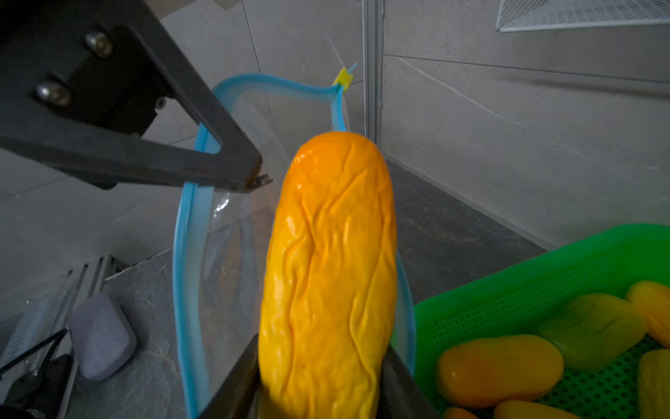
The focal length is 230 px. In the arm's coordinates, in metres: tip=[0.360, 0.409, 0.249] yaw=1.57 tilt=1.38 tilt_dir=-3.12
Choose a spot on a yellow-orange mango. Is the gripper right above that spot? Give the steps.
Yellow-orange mango: at (329, 272)
Going straight down, the gripper lands at: (324, 343)
Error right in the picture ≈ 0.006 m
Error up in the picture ≈ 0.000 m
Picture right, in the arm's axes = (cos(yaw), sin(yaw)) = (cos(1.57), sin(1.57)) = (0.001, 1.000)
Picture up, in the arm's axes = (-sin(yaw), cos(yaw)) = (-1.000, 0.001)
Move = error right * picture right + error up * picture up = 0.006 * (0.001, 1.000) + 0.000 * (-1.000, 0.001) = (0.000, 0.006) m
Target = tip + move = (0.360, 0.409) + (0.000, 0.006) = (0.360, 0.415) m
Length of the move = sqrt(0.000^2 + 0.006^2) = 0.006 m
Lined up (within 0.02 m)? 0.006 < 0.02, so yes
